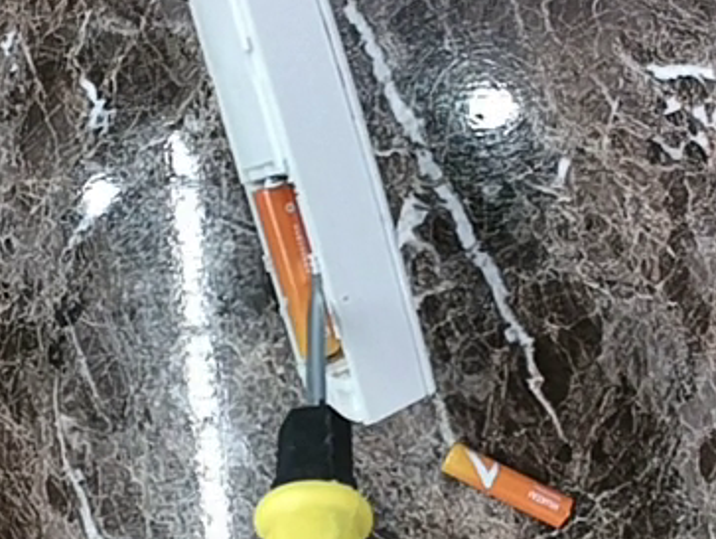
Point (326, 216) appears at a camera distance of 14.5cm.
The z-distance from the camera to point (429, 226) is 22.7cm.
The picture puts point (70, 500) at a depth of 23.1cm.
